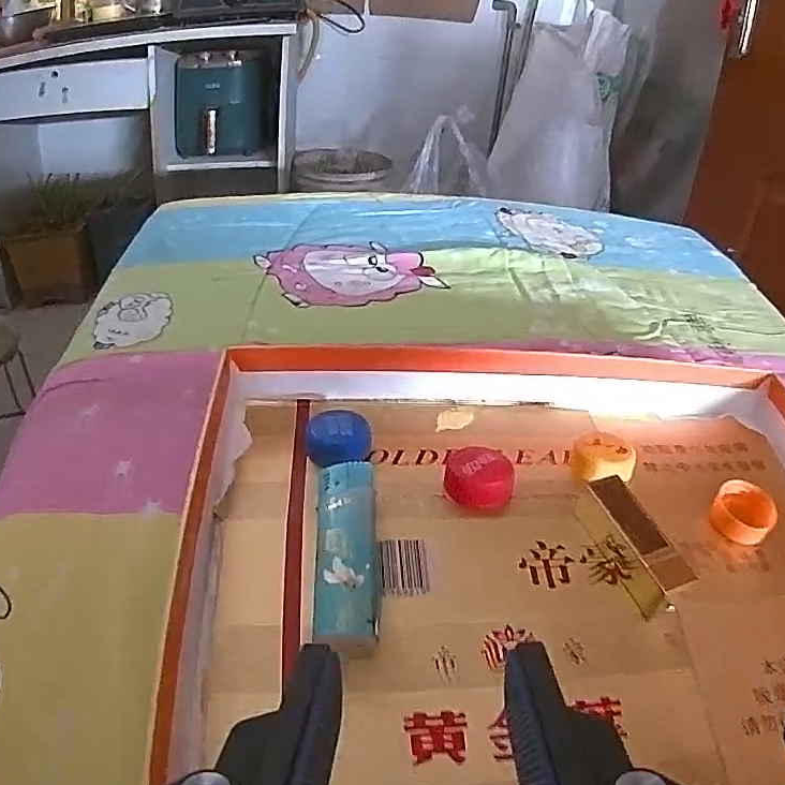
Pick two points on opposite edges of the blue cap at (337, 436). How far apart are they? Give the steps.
Real span ~ 2.9 cm
Endpoints: (307, 443), (370, 430)
Span in pixels = sqrt((370 - 307)**2 + (443 - 430)**2) = 64 px
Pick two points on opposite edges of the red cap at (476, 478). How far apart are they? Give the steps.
Real span ~ 2.9 cm
Endpoints: (444, 478), (514, 478)
Span in pixels = 514 - 444 = 70 px
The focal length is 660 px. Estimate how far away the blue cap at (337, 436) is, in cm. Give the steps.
Distance from the camera = focal length * real span / span in pixels = 660 * 2.9 / 64 = 29.9 cm
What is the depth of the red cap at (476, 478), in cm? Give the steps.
Distance from the camera = focal length * real span / span in pixels = 660 * 2.9 / 70 = 27.3 cm
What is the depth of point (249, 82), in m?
1.374
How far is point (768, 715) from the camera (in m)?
0.218
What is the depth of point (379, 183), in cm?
165.3
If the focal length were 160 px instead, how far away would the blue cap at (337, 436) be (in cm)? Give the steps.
Distance from the camera = focal length * real span / span in pixels = 160 * 2.9 / 64 = 7.2 cm
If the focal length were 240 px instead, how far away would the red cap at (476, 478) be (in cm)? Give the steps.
Distance from the camera = focal length * real span / span in pixels = 240 * 2.9 / 70 = 9.9 cm
